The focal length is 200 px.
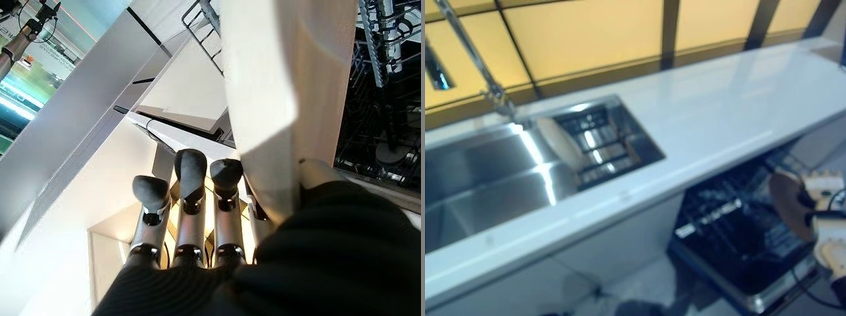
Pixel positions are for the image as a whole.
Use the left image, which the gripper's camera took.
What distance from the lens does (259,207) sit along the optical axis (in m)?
0.096

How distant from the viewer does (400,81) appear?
298mm

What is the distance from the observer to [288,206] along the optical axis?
79 millimetres

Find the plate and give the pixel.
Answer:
(290, 86)

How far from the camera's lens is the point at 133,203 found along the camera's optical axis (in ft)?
3.977

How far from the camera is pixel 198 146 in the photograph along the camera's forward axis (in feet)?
1.497

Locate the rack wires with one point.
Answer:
(387, 65)

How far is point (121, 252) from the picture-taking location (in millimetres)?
1143

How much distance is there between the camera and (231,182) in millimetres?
98

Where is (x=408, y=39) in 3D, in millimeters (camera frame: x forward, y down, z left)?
(268, -162, -274)

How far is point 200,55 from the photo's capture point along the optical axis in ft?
2.672

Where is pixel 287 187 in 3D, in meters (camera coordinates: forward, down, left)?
(0.080, 0.011, -0.032)
